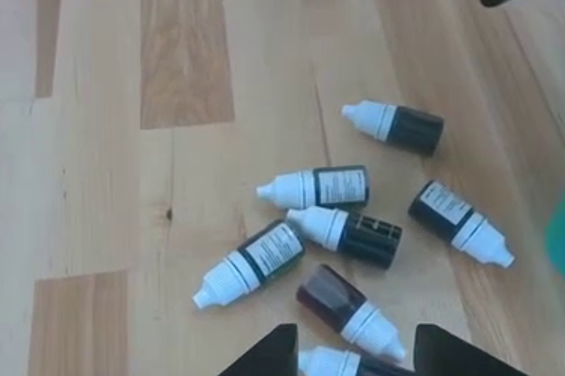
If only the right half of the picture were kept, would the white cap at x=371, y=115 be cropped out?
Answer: No
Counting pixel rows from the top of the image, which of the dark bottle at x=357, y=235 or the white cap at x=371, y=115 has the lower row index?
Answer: The white cap
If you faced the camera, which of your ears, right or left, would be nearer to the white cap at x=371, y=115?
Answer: Left
